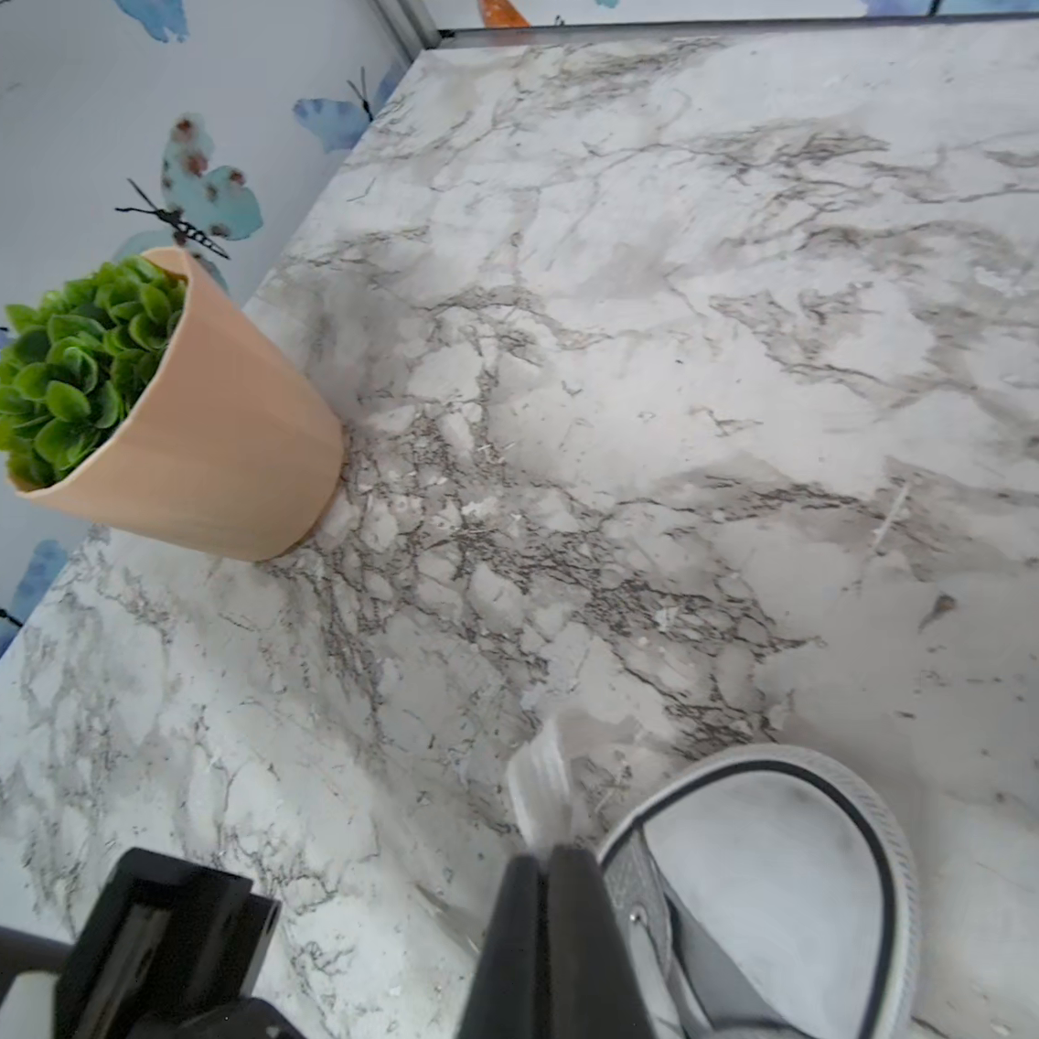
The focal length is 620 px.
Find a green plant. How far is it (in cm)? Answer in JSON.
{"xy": [81, 356], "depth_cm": 29.7}
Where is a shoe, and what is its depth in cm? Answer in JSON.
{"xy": [758, 871], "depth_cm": 16.8}
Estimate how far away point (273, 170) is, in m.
0.57
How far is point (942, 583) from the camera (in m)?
0.21
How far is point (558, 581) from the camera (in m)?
0.28
